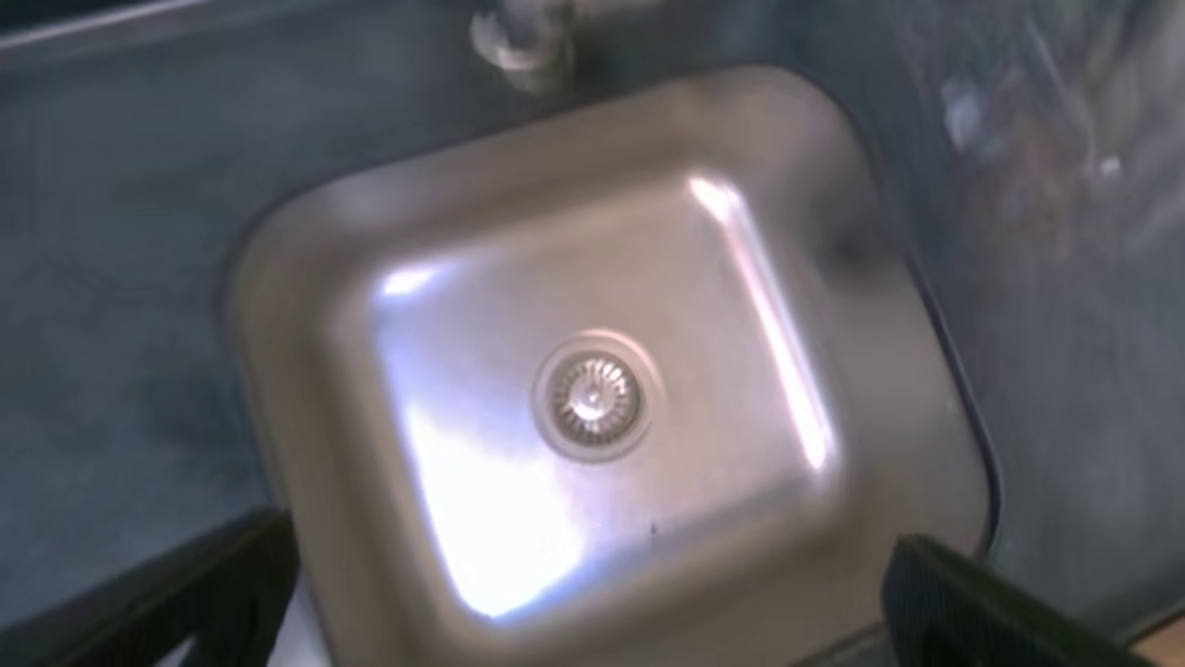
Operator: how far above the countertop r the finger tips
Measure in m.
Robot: I'd estimate 0.269 m.
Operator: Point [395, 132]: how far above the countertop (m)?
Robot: Its height is 0.000 m.
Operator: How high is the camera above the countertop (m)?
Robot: It's 0.370 m up.
